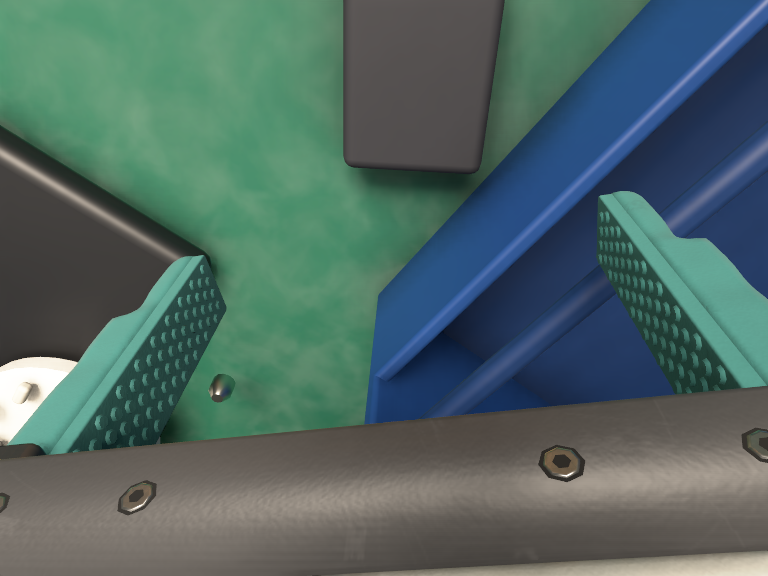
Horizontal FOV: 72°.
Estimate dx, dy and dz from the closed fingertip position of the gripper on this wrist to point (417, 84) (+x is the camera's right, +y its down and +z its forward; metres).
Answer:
(0.013, -0.091, 0.107)

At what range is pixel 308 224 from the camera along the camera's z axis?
0.337 m

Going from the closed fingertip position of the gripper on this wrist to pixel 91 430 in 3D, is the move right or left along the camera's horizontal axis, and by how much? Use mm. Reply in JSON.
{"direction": "left", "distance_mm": 59}

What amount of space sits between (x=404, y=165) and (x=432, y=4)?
7.7 centimetres

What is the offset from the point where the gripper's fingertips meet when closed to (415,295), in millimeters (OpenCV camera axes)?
(14, 13, 148)

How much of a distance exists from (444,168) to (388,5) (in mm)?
83

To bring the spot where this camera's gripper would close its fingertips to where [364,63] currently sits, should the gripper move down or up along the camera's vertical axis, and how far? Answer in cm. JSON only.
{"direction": "up", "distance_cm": 10.0}

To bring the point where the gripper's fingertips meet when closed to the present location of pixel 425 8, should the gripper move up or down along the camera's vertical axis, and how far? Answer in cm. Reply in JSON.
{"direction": "up", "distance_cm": 11.9}

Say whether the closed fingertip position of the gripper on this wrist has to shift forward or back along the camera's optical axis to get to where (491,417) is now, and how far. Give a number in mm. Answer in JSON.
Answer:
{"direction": "back", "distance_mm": 88}

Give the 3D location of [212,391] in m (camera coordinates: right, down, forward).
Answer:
(-0.117, 0.071, 0.359)

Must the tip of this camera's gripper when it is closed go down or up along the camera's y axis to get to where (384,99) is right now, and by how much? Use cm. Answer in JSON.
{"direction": "up", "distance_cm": 8.5}

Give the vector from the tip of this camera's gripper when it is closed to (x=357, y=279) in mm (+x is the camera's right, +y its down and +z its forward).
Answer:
(-22, 3, 205)

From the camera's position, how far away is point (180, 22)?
27.7cm

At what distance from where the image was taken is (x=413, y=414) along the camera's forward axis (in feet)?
0.920

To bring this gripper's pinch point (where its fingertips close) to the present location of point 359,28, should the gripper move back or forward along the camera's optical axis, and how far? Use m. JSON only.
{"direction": "forward", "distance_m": 0.095}

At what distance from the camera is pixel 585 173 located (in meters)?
0.219

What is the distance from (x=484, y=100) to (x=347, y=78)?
0.226 feet

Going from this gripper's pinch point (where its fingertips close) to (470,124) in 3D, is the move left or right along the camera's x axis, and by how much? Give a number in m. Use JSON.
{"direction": "right", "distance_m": 0.040}

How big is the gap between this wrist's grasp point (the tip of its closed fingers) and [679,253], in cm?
7.2

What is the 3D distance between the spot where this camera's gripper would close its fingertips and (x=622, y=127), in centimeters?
12.4
